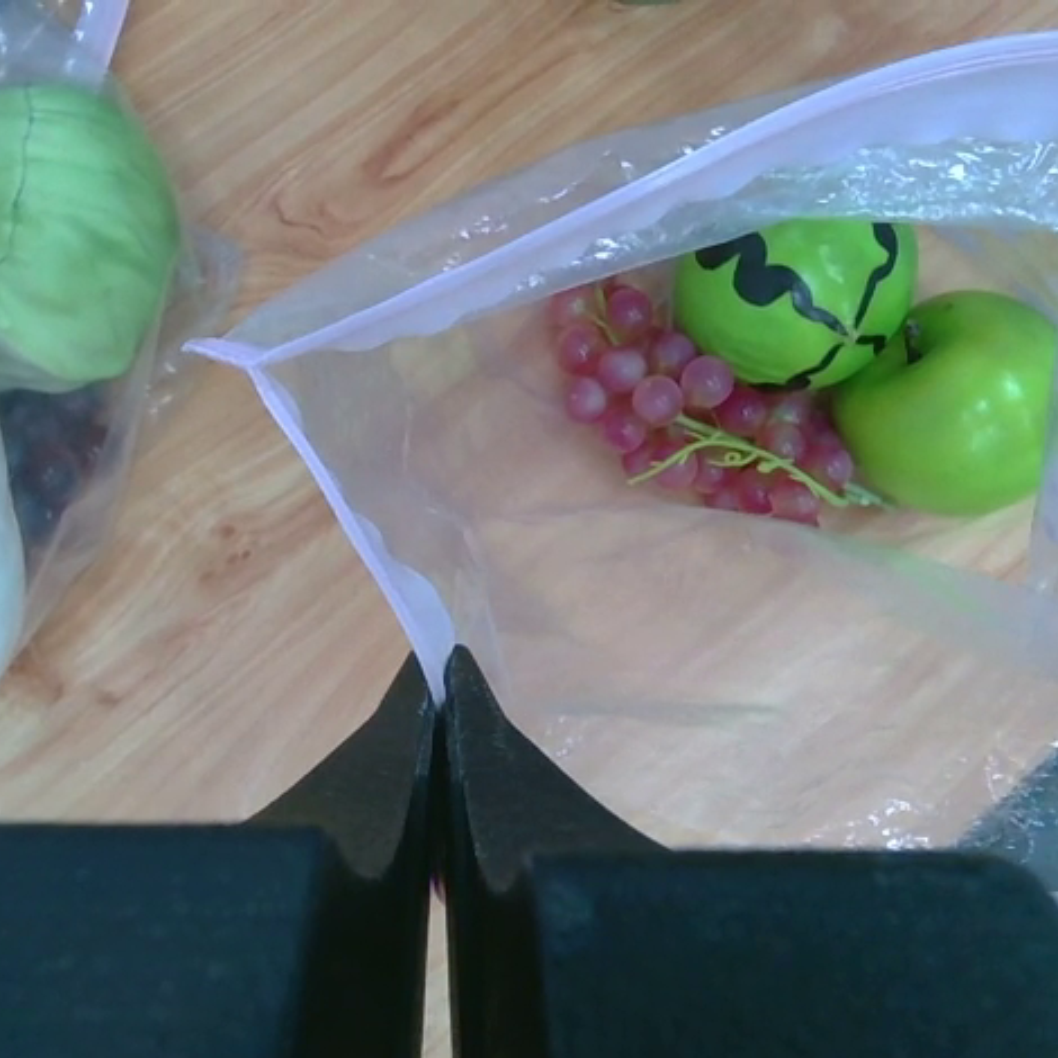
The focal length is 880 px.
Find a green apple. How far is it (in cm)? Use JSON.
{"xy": [939, 422], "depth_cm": 29.6}
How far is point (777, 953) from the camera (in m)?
0.031
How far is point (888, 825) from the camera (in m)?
0.350
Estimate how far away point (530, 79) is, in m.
0.365
